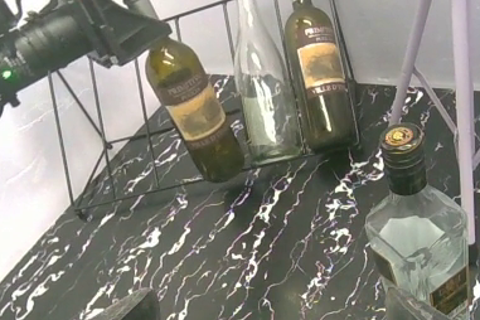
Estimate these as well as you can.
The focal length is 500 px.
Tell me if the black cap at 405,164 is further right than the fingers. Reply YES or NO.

YES

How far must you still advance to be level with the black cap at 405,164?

17.5 cm forward.

